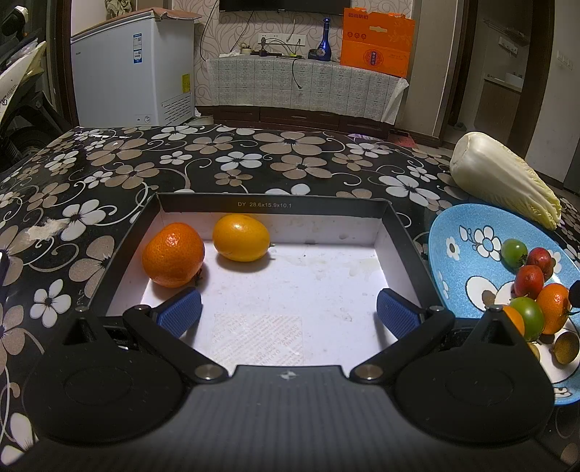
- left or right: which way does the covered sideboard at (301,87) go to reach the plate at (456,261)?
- Right.
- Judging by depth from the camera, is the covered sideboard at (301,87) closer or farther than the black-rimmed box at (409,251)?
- Farther.
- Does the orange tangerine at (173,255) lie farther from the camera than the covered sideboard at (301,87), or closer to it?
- Closer.
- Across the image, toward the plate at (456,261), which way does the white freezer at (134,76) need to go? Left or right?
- Right.
